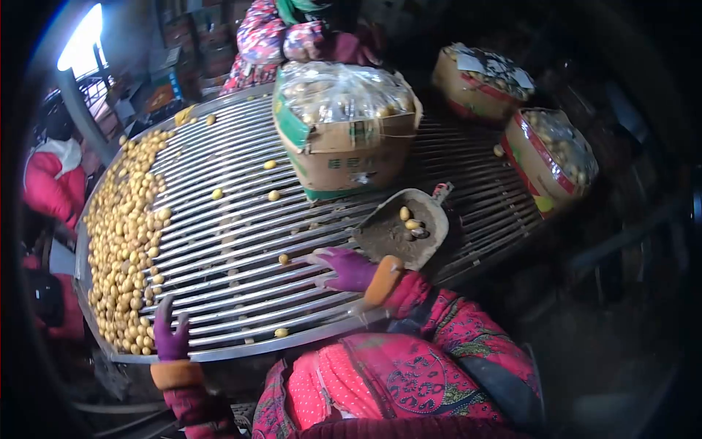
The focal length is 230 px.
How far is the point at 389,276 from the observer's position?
0.380 m

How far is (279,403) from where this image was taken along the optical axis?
21.8cm

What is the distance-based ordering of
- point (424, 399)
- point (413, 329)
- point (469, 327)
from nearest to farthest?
point (424, 399) < point (469, 327) < point (413, 329)

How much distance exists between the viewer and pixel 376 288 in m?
0.379

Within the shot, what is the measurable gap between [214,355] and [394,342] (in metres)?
0.435

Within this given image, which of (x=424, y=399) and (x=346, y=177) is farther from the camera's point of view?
(x=346, y=177)

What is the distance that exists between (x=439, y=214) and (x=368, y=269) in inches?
11.67

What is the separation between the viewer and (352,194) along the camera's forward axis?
663 millimetres

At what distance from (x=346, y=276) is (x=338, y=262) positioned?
0.030m

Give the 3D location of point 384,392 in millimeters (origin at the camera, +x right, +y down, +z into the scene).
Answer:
(23, 174, 182)

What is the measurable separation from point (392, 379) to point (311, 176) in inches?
17.96

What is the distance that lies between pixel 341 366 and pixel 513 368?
22.6 centimetres

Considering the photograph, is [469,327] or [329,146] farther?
[329,146]

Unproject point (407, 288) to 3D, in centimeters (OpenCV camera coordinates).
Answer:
(8.0, 11.5, 37.9)

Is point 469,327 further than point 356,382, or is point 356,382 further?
point 469,327

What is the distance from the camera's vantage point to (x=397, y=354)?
23.5 centimetres

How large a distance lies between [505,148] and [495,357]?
96.5cm

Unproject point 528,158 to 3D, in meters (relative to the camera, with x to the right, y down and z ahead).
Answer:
(0.645, -0.250, 0.669)

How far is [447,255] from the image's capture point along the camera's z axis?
2.186ft

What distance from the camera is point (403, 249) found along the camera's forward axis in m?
0.594

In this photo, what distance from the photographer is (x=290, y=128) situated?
440 millimetres

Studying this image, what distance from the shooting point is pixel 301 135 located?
1.413 ft

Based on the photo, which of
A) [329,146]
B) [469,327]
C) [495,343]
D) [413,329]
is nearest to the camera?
[495,343]
